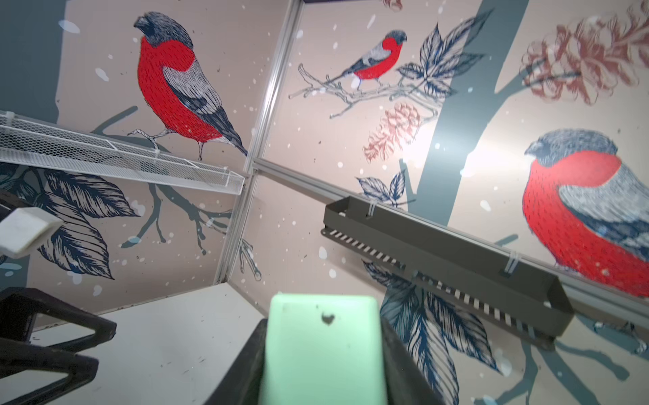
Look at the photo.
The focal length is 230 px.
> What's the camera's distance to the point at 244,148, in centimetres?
78.7 centimetres
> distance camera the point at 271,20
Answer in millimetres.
729 millimetres
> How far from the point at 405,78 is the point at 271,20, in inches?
18.6 inches
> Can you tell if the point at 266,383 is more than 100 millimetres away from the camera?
no
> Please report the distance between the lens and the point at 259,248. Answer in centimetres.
79.9 centimetres
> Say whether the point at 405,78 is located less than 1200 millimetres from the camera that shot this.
yes
